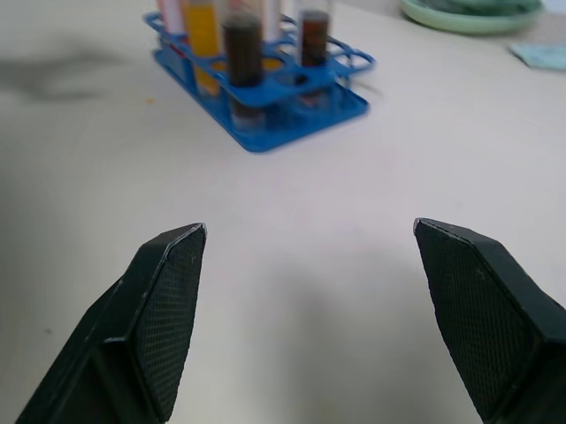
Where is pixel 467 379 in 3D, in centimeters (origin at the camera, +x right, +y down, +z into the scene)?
(4.0, 3.6, 7.3)

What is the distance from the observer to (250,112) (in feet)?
0.895

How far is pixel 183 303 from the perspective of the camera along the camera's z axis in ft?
0.264

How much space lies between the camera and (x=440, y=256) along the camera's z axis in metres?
0.086

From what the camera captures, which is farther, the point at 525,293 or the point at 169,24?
the point at 169,24

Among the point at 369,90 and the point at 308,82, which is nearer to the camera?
the point at 308,82

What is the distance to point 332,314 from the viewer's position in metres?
0.160

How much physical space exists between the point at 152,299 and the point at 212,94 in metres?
0.289

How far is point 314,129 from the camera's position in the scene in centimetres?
29.3

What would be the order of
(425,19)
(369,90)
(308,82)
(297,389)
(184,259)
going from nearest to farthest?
(184,259), (297,389), (308,82), (369,90), (425,19)

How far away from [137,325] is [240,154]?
0.741ft

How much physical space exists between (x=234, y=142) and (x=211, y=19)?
0.102 m

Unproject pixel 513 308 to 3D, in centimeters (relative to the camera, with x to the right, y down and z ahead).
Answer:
(4.2, 1.7, 6.1)

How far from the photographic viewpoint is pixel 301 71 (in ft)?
0.916

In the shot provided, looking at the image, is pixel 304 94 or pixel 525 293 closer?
pixel 525 293

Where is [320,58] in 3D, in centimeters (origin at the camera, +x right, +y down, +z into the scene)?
(3.5, -12.4, 28.3)

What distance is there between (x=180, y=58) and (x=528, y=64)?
0.367m

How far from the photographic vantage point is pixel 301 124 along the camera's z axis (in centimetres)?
29.5

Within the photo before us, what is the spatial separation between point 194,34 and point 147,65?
130mm

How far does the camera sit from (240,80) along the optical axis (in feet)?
0.849

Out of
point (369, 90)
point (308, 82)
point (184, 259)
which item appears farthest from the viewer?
point (369, 90)

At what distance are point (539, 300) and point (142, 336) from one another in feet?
0.230

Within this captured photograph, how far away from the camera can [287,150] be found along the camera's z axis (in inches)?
10.97
